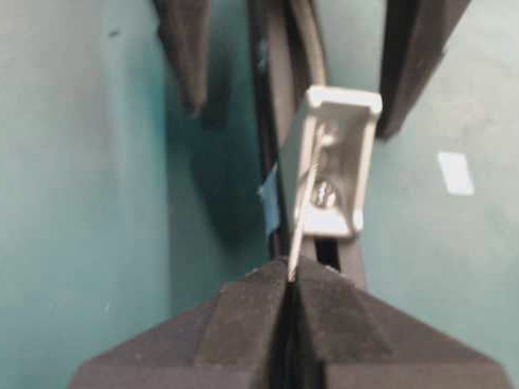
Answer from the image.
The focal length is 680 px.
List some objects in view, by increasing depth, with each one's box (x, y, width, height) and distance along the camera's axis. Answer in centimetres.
blue tape piece: [258, 163, 22, 74]; 19.8 cm
white paper piece: [437, 151, 37, 45]; 25.4 cm

